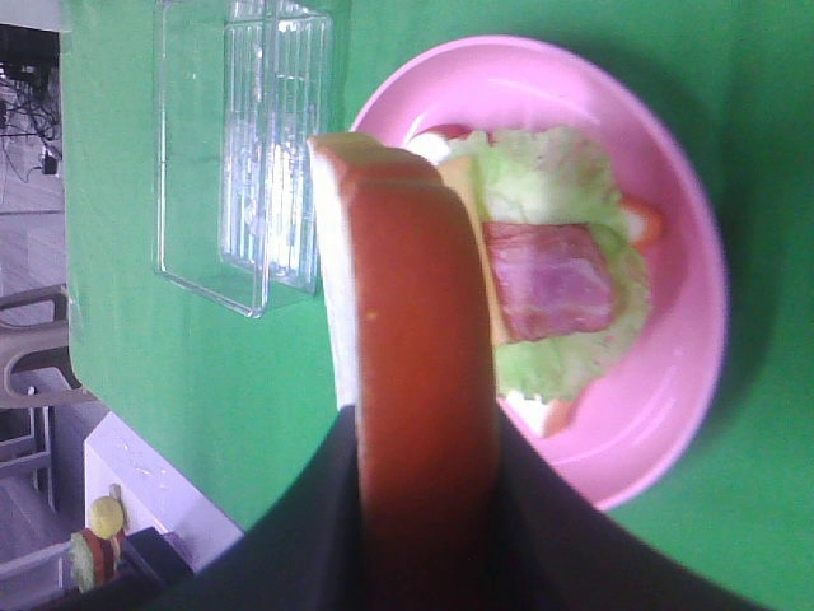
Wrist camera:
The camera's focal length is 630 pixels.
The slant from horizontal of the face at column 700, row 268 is 43°.
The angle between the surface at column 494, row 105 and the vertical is 81°.
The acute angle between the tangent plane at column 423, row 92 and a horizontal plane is 58°.
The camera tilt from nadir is 44°.
